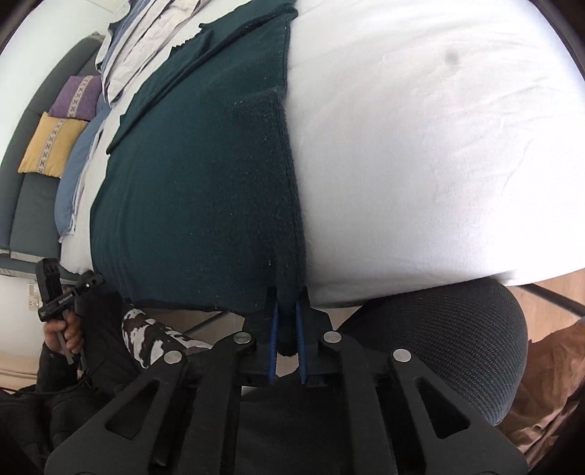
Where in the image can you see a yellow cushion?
(51,145)

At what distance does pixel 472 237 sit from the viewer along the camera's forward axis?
0.078 metres

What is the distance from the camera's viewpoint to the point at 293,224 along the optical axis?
0.406ft

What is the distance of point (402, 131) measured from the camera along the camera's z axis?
9.7 centimetres

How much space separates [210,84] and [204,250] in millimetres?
173

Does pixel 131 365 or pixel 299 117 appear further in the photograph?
pixel 131 365

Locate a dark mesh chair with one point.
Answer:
[456, 329]

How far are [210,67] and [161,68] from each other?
247 millimetres

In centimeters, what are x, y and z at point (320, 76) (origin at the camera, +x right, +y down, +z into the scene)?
(2.2, -11.1, 12.7)

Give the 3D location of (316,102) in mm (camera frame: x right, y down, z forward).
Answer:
(18, -85, 125)

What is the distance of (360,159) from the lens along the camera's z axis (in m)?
0.108

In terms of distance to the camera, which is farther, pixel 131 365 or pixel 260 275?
pixel 131 365

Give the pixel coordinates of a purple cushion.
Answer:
[76, 97]

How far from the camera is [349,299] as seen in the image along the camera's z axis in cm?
12.2

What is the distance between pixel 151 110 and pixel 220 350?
1.305 ft

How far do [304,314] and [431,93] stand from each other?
133 mm

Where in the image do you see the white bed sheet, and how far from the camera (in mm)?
(420,145), 92 mm

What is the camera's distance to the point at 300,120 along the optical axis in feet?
0.425

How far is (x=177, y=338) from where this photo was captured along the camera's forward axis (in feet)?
1.021

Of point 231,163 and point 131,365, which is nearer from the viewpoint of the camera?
point 231,163

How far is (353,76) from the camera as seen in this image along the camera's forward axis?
114mm
